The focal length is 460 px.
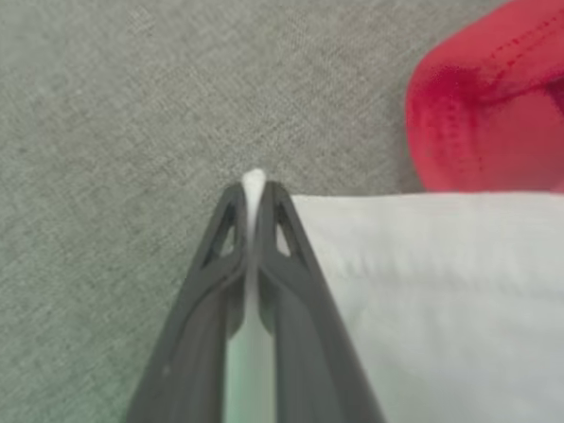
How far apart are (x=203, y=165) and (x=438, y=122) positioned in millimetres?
58

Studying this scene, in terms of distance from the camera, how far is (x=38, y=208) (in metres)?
0.111

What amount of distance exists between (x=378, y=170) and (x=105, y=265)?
0.070m

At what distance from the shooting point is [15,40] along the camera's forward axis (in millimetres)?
131

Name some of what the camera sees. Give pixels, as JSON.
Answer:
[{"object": "white cloth", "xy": [540, 317]}]

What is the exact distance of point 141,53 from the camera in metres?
0.127

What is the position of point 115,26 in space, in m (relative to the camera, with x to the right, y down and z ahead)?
(-0.050, -0.056, 0.131)

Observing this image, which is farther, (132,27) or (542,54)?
(132,27)

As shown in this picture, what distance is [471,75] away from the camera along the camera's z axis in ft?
0.356

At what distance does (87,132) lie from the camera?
118 millimetres

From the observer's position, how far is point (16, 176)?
11.4cm

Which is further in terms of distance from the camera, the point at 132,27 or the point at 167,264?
the point at 132,27

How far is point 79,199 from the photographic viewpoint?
112 millimetres

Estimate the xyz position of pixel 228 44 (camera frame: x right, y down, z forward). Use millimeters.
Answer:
(-15, -48, 128)

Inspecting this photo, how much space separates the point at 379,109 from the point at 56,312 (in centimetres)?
9.5

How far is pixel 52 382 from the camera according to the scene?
0.098 m

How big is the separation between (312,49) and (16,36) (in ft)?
0.300
